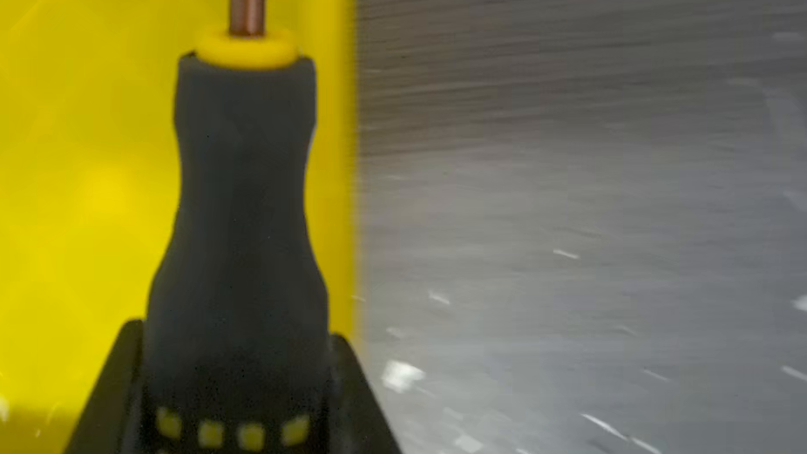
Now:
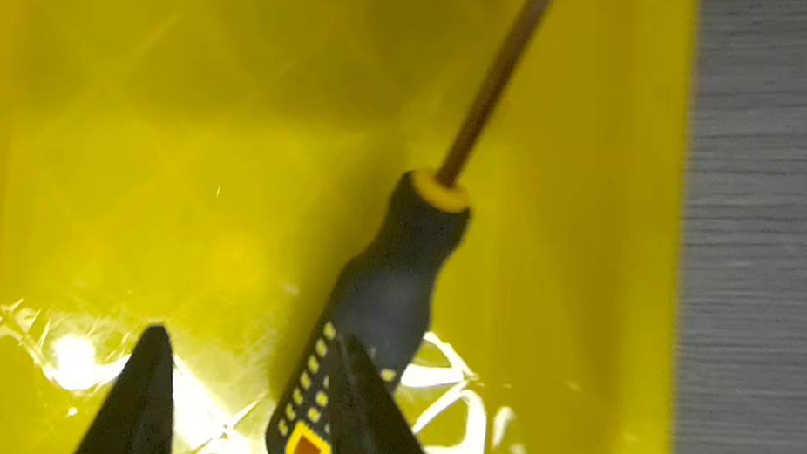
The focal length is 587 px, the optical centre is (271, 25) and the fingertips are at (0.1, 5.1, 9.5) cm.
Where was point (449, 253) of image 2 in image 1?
[309, 135]
